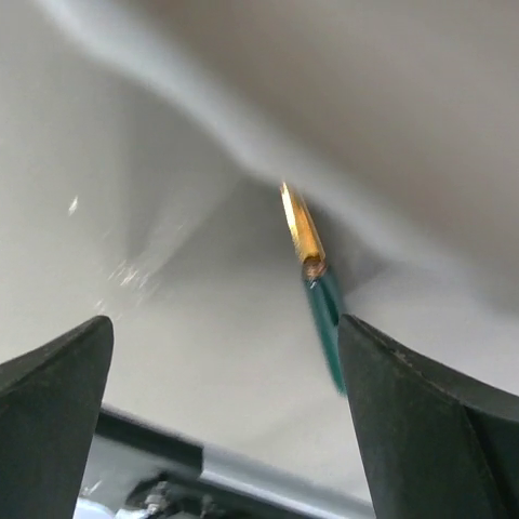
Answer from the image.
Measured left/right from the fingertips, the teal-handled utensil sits 4 cm right.
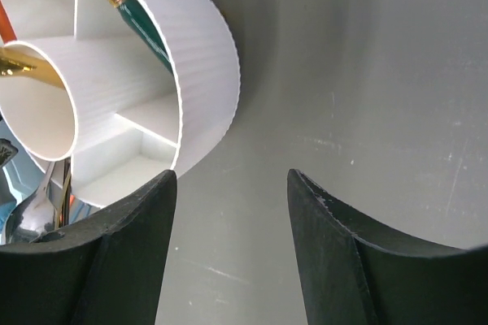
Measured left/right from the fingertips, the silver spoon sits 13 cm left.
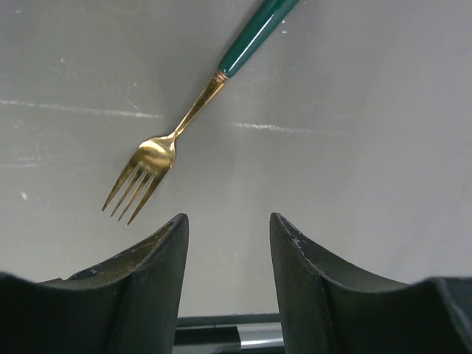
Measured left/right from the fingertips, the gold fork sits 5 cm left.
